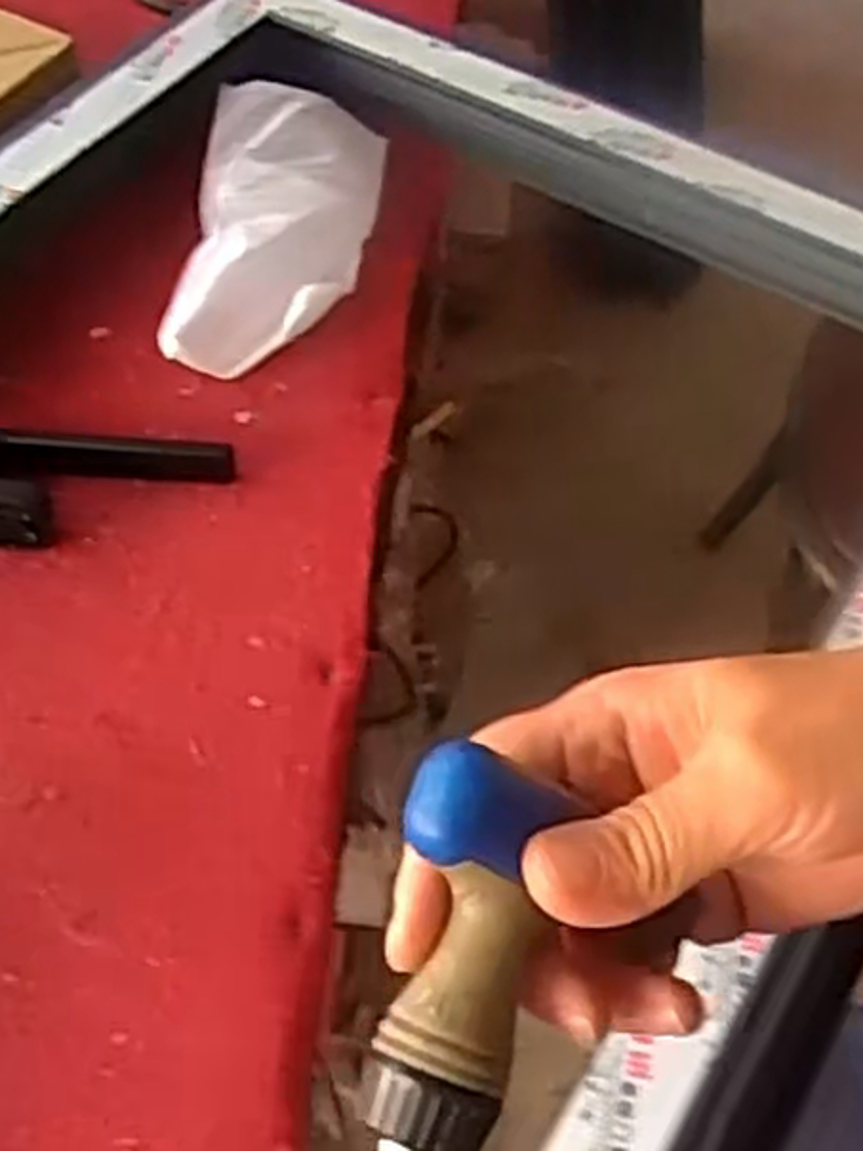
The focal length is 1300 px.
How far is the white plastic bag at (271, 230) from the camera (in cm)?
71.2
